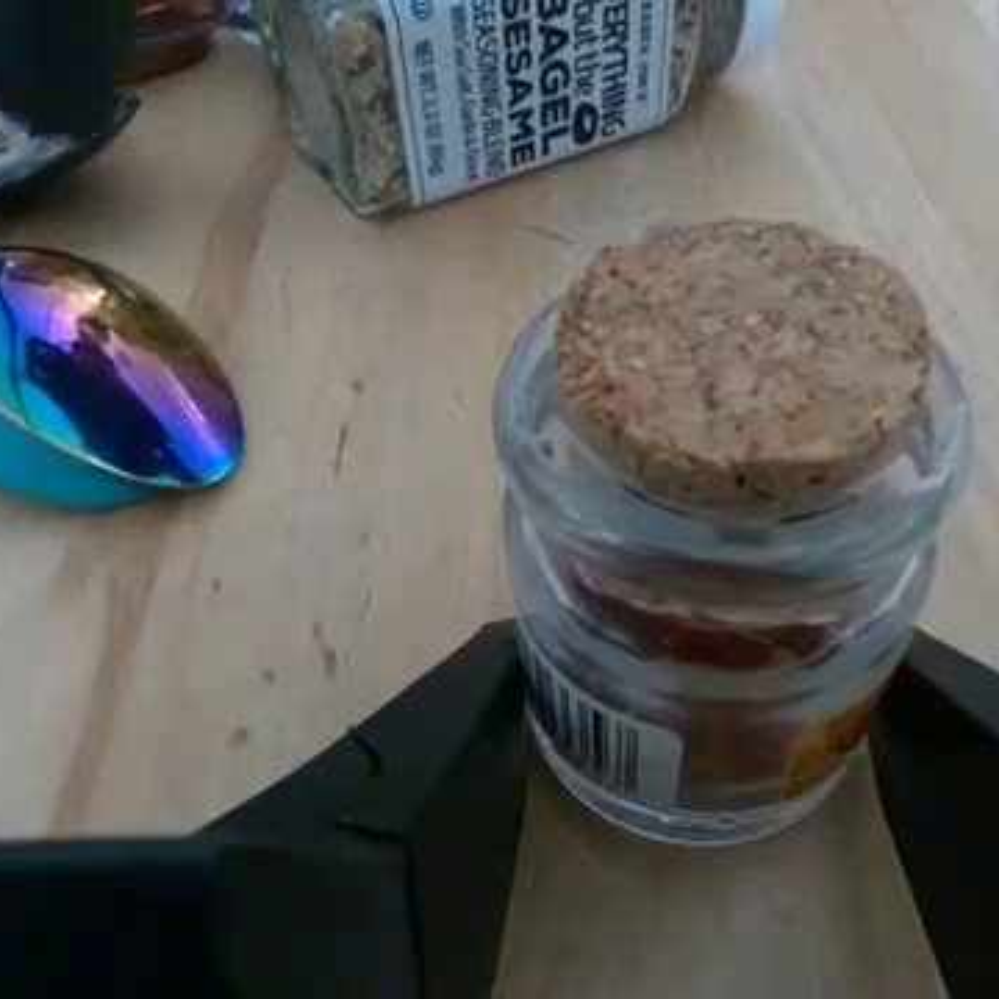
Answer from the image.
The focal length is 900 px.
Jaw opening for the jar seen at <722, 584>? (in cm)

It measures about 3.9 cm.

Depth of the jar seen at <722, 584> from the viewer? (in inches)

It's about 2.8 in away.

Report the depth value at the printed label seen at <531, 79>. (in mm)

Its depth is about 174 mm.

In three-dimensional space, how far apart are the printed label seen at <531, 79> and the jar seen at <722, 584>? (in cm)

Straight line: 13.7 cm.

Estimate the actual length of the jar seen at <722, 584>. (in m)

0.063 m, roughly.

